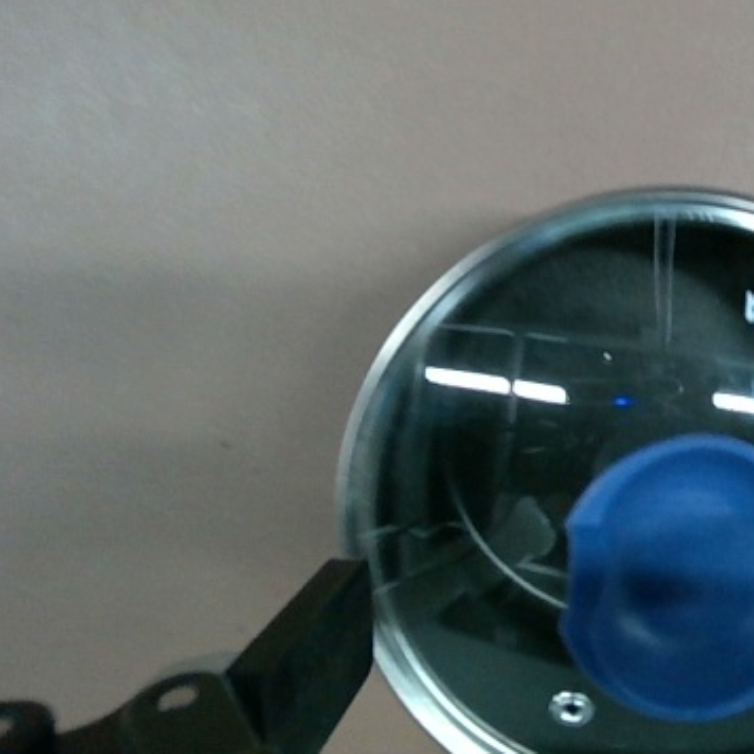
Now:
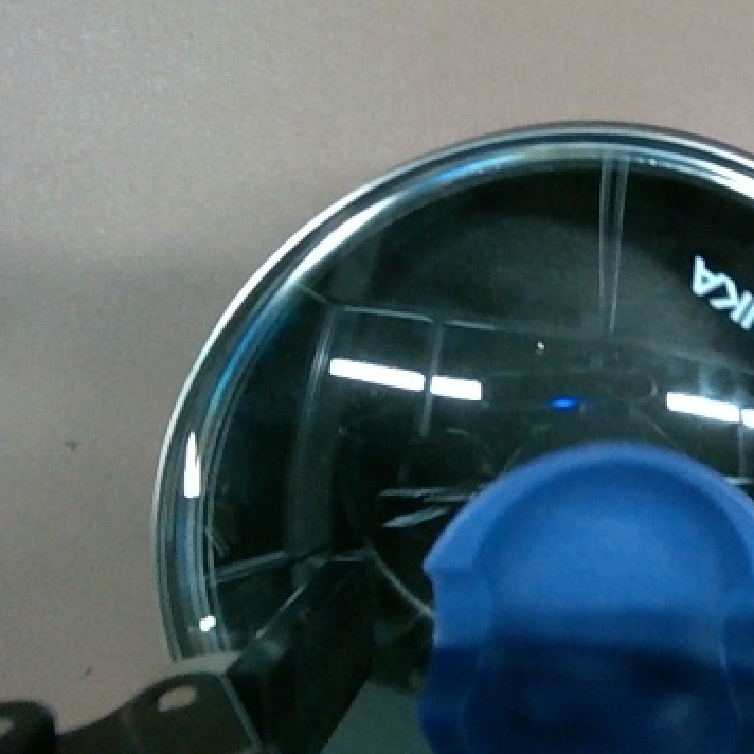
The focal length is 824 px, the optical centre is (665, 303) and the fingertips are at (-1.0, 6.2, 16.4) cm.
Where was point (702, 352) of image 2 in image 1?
[742, 360]
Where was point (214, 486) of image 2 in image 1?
[379, 472]
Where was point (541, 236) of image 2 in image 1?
[606, 266]
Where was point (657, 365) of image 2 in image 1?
[707, 371]
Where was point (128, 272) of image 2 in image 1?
[269, 301]
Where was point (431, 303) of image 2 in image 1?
[515, 321]
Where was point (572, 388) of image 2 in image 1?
[635, 390]
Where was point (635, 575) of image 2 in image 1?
[715, 529]
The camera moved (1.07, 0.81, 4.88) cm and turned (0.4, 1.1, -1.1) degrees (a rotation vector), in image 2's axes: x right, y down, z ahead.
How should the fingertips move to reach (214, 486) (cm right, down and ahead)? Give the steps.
Same point in image 1: (379, 472)
Lens distortion: small
Corrected for the turn = (379, 472) rotated by (-0.4, -1.1, 1.1) degrees = (357, 473)
Shift in x = 357 - 214 = 143 px
Pixels from centre = 357 - 665 = -308 px
Depth = (focal length * move right - pixels from centre * move ahead) / shift = (824 * 1.07 - (-308) * 4.88) / 143 = (881.68 - (-1503.04)) / 143 = 2384.72 / 143 = 16.7 cm
Right of the camera = (x - centre x) * depth / focal length = (214 - 665) * 16.7 / 824 = -9.1 cm
Down from the camera = (y - centre y) * depth / focal length = (486 - 303) * 16.7 / 824 = 3.7 cm
Offset = (right, down, depth) - fingertips = (-9.1, 3.7, 16.7) - (-1.0, 6.2, 16.4) = (-8.1, -2.5, 0.3) cm
Is that point where the fingertips would close? no
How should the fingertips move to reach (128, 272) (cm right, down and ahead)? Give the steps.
Same point in image 1: (269, 301)
Lens distortion: small
Corrected for the turn = (269, 301) rotated by (-0.4, -1.1, 1.1) degrees = (249, 299)
Shift in x = 249 - 128 = 121 px
Pixels from centre = 249 - 665 = -416 px
Depth = (focal length * move right - pixels from centre * move ahead) / shift = (824 * 1.07 - (-416) * 4.88) / 121 = (881.68 - (-2030.08)) / 121 = 2911.76 / 121 = 24.1 cm
Right of the camera ≈ -15.9 cm
Down from the camera ≈ -0.9 cm
Offset = (right, down, depth) - fingertips = (-15.9, -0.9, 24.1) - (-1.0, 6.2, 16.4) = (-14.9, -7.1, 7.7) cm
Is that point where the fingertips would close? no
